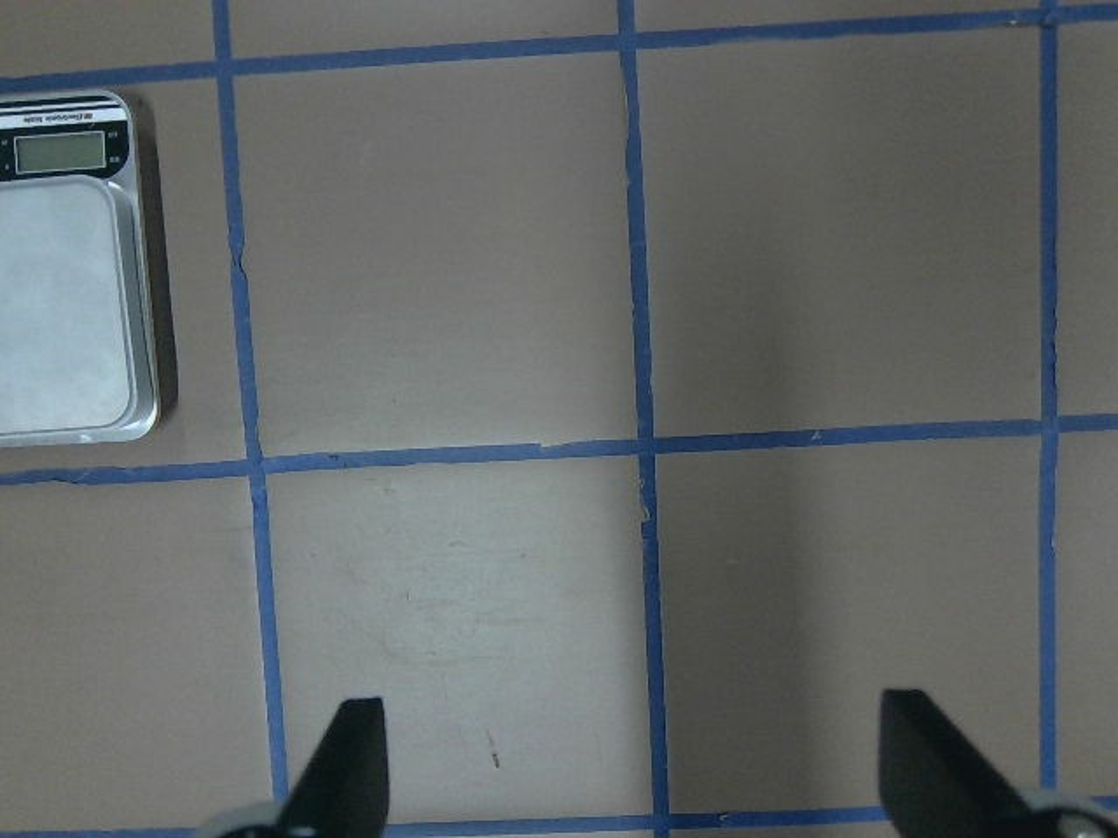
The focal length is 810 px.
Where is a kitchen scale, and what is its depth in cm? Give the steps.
Location: (70, 280)
Opposite edges: (89, 95), (89, 442)
Size in the image = 442 - 95 = 347 px
Real size: about 20.1 cm
Distance = focal length * real size / size in the image = 810 * 20.1 / 347 = 46.9 cm
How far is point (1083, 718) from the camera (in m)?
0.500
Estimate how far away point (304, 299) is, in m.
0.495
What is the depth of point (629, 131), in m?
0.481
